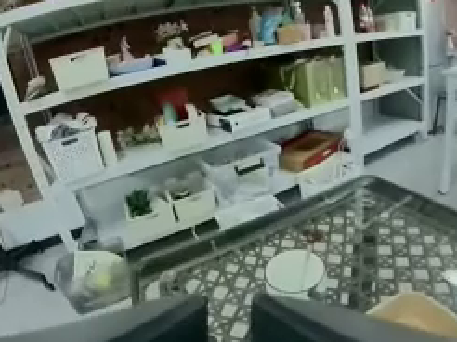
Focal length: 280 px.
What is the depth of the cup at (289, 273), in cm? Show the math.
Physical size ≈ 7.5 cm
Opposite edges: (264, 273), (326, 273)
Apparent size = 326 − 264 = 62 px
Depth = focal length × physical size / apparent size = 280 × 7.5 / 62 = 33.9 cm
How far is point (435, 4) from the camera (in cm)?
213.0
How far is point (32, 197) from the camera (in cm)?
178.3
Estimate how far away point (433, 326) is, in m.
0.267
